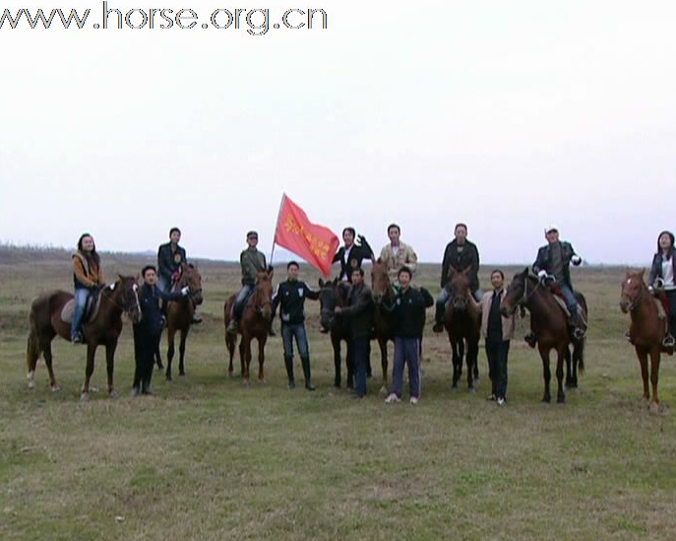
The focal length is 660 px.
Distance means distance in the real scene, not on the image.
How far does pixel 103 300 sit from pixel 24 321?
1107 centimetres

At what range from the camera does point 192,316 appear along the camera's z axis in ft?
44.4

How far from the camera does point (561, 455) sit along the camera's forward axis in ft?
24.9

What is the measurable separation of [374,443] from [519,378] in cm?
597

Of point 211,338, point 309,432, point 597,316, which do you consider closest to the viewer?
point 309,432

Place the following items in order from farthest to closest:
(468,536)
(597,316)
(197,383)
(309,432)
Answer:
(597,316), (197,383), (309,432), (468,536)

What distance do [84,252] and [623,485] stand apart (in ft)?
27.8

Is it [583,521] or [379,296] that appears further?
[379,296]

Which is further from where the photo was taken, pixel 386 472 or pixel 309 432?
pixel 309 432

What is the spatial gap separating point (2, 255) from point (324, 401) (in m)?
66.8

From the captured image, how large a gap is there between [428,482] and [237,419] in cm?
376

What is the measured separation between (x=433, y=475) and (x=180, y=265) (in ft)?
25.6

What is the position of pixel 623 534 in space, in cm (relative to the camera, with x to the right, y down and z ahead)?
(231, 214, 529)

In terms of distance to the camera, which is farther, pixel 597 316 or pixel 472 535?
pixel 597 316

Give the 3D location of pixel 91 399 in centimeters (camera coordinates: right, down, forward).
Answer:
(-406, 212, 1082)

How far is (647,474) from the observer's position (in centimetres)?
693

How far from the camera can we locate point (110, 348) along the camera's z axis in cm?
1107

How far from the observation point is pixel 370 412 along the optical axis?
986cm

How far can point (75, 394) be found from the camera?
11.3m

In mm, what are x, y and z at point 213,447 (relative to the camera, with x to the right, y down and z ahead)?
(-1508, 2139, 7925)

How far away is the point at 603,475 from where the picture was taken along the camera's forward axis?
6.89 m

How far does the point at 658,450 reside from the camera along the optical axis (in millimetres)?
7733

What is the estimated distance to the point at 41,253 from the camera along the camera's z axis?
7662cm
